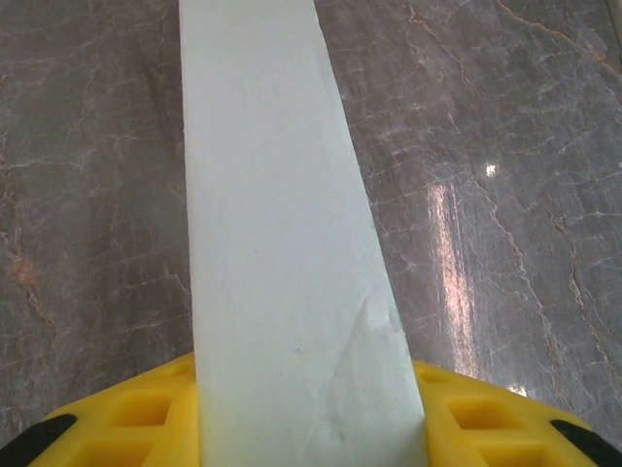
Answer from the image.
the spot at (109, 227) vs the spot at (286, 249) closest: The spot at (286, 249)
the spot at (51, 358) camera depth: 7 inches
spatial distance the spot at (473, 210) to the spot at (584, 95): 5 inches
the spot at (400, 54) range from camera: 10 inches
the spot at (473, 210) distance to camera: 9 inches
